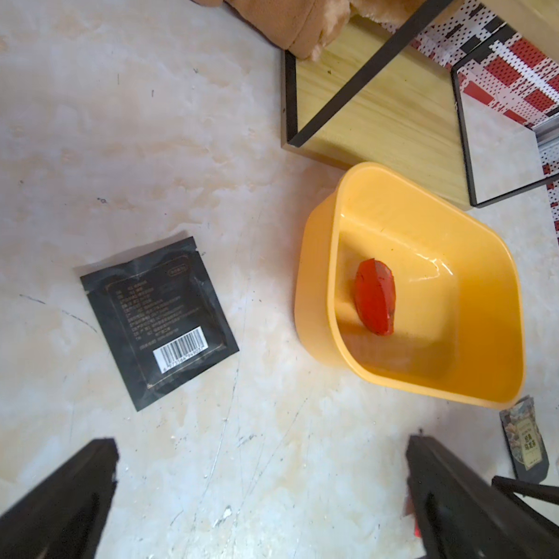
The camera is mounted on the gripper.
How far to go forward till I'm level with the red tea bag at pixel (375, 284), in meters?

The red tea bag at pixel (375, 284) is 0.159 meters ahead.

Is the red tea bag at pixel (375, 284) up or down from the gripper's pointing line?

In the tool frame, pointing straight at the red tea bag at pixel (375, 284) requires the gripper to move down.

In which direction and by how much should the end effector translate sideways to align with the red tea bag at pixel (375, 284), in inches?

3.7 inches to the right, roughly.

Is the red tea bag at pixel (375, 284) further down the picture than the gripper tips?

No.

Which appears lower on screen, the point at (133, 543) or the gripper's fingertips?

In the shot, the point at (133, 543) appears lower than the gripper's fingertips.

